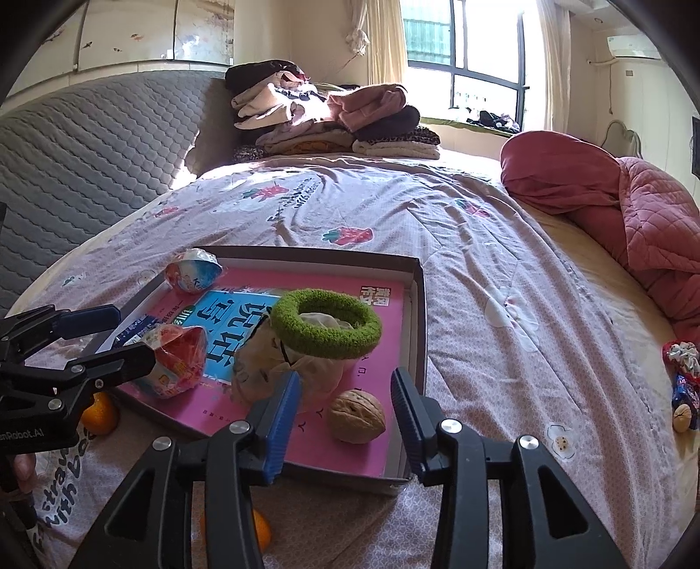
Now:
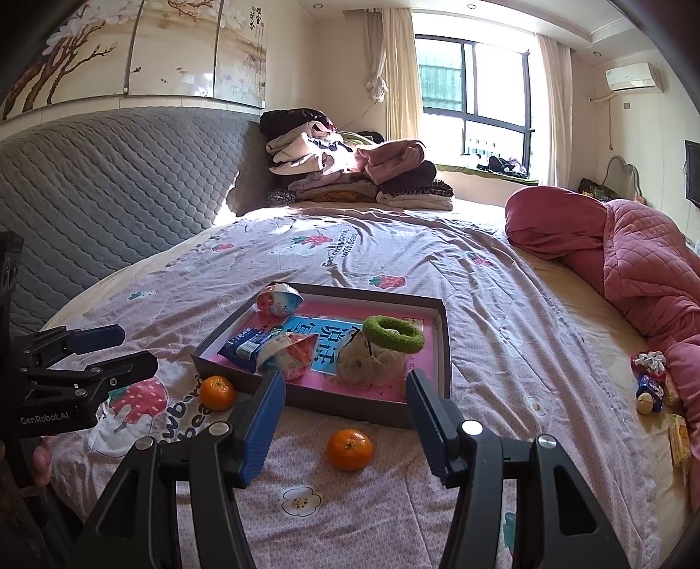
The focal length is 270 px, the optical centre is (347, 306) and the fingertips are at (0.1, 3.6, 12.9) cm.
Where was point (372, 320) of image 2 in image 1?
[286, 299]
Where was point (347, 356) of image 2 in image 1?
[247, 362]
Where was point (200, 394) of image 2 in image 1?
[81, 413]
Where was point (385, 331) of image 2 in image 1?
[303, 321]
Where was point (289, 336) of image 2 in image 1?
[163, 332]
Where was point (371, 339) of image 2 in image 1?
[280, 336]
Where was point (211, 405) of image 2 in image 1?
[92, 429]
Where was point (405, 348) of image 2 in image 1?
[337, 353]
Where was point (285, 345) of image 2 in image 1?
[154, 348]
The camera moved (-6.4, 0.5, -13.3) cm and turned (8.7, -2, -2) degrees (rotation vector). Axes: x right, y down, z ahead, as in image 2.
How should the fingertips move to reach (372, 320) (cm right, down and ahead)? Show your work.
In image 1: (286, 299)
Lens distortion: small
With the camera's turn undone = (286, 299) rotated by (-8.7, 2, 2) degrees = (295, 338)
Parallax in x = 295 - 372 = -77 px
Pixels from centre = 295 - 347 = -52 px
Depth = (focal length · move right - pixels from centre · move ahead) / parallax = (270 · (-6.4) - (-52) · (-13.3)) / (-77) = (-1728 - 691.6) / (-77) = -2419.6 / (-77) = 31.4 cm
Right of the camera = (x - centre x) · depth / focal length = (372 - 347) · 31.4 / 270 = 2.9 cm
Down from the camera = (y - centre y) · depth / focal length = (320 - 306) · 31.4 / 270 = 1.6 cm
From the fingertips = (right, down, depth) - fingertips = (2.9, 1.6, 31.4) - (0.1, 3.6, 12.9) = (2.8, -2.0, 18.5) cm
Between the fingers? no
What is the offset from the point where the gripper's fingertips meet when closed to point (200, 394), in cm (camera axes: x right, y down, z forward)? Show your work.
In image 1: (81, 413)
Lens distortion: too large to triangulate
Depth by eye ≈ 25.4 cm
Right of the camera ≈ -16.3 cm
Down from the camera ≈ 9.7 cm
From the fingertips = (right, down, depth) - fingertips = (-16.3, 9.7, 25.4) - (0.1, 3.6, 12.9) = (-16.4, 6.1, 12.5) cm
Between the fingers? no
